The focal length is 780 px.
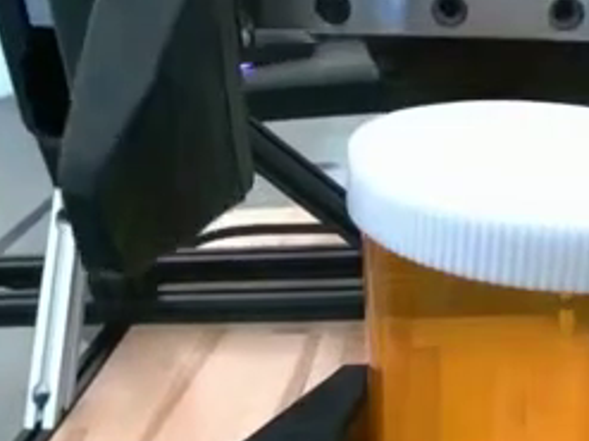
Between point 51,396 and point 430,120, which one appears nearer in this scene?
point 430,120

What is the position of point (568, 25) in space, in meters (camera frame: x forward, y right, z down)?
(0.132, 0.049, -0.035)

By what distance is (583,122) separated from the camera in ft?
0.28

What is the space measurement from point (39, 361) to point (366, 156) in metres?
0.45

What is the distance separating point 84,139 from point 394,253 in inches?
1.55

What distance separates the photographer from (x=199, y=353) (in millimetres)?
524

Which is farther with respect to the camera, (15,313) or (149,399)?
(15,313)

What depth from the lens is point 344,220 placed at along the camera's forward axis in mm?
494

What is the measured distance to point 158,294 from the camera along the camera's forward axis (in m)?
0.57

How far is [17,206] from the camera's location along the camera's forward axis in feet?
9.59

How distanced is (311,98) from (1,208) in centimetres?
229.3

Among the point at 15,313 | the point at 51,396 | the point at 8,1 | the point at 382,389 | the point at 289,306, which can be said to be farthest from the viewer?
the point at 15,313

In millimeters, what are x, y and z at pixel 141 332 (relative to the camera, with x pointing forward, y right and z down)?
(562, -103, 79)

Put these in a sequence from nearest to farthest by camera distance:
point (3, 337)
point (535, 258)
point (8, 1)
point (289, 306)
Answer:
point (535, 258) < point (8, 1) < point (289, 306) < point (3, 337)

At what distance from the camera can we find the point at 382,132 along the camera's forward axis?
0.09m

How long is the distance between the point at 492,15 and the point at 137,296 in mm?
463

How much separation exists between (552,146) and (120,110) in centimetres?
5.0

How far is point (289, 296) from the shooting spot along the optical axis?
53.9 centimetres

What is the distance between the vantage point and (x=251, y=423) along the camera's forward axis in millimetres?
452

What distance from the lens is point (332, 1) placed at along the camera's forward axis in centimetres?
13.9

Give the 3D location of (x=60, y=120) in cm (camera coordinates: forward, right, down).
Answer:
(16.0, -4.4, -1.9)

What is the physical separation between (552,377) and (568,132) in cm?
2.9

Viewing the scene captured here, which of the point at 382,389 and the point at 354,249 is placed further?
the point at 354,249
